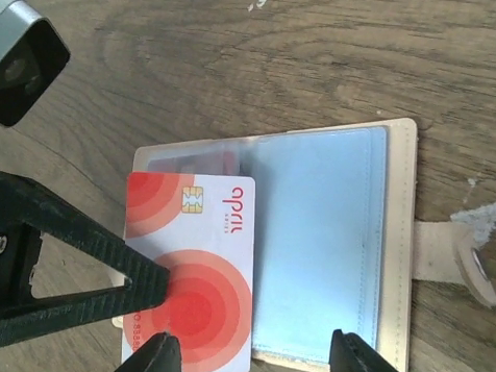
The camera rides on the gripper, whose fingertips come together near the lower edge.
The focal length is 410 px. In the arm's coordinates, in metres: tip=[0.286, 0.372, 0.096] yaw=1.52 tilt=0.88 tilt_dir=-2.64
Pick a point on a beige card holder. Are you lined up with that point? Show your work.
Beige card holder: at (418, 251)
Spot straight below the gripper: (361, 346)
Gap right in the picture ≈ 0.025 m
Gap up in the picture ≈ 0.034 m
Picture right, in the arm's axes = (cos(yaw), sin(yaw)) = (cos(1.52), sin(1.52)) = (0.051, 0.999)
Picture up, in the arm's axes = (-sin(yaw), cos(yaw)) = (-0.999, 0.051)
Move = gap right × picture right + gap up × picture up = 0.025 × (0.051, 0.999) + 0.034 × (-0.999, 0.051) = (-0.033, 0.027) m
New position = tip + move = (0.286, 0.372) + (-0.033, 0.027) = (0.253, 0.399) m
Length of the move = √((-0.033)² + 0.027²) = 0.043 m
Lined up (within 0.02 m)? 0.043 ≥ 0.02, so no
